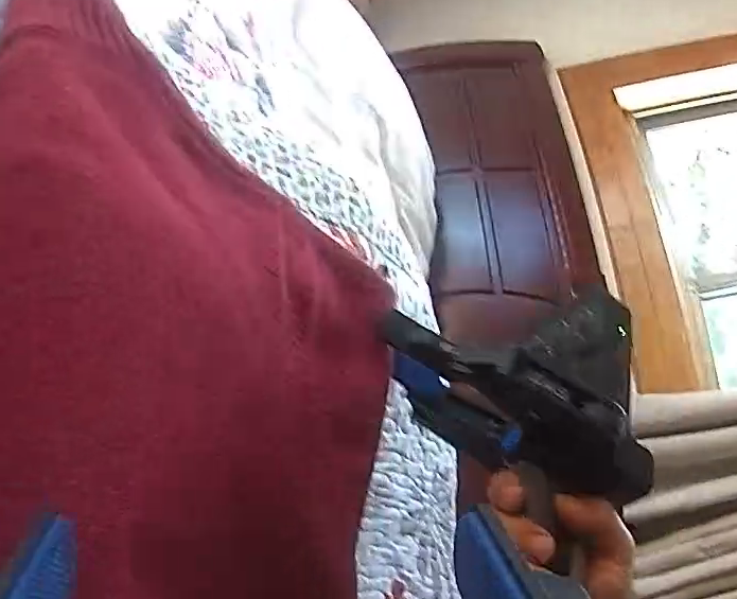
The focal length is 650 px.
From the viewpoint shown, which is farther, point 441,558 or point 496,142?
point 496,142

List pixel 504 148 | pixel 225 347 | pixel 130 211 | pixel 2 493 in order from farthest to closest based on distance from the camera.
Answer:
pixel 504 148 → pixel 225 347 → pixel 130 211 → pixel 2 493

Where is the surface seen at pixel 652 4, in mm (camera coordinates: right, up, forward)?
(898, 899, 1718)

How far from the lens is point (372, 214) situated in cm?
72.0

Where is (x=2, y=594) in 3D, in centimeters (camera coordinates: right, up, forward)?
(-5.2, -4.3, 7.6)

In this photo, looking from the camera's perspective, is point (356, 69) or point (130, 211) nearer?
point (130, 211)

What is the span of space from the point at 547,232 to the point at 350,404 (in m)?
1.256

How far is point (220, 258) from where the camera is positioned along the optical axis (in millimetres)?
253

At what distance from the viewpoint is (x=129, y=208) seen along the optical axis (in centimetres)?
21.5

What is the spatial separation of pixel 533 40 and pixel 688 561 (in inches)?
55.68

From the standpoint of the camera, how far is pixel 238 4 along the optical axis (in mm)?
935

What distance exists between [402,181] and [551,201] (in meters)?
0.446

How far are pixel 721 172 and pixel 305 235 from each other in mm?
1651

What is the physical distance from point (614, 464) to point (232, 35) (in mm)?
810

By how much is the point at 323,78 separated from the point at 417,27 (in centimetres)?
102.1

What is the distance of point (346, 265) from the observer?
0.351 meters

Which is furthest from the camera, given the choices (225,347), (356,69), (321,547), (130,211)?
(356,69)

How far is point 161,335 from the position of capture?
0.215 metres

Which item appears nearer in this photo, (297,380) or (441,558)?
(297,380)

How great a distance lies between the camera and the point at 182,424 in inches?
8.52

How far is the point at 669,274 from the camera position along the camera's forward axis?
140.9 centimetres

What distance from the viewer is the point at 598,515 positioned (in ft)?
1.111

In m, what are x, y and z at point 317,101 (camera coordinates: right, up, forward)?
(-0.081, 0.345, 1.094)
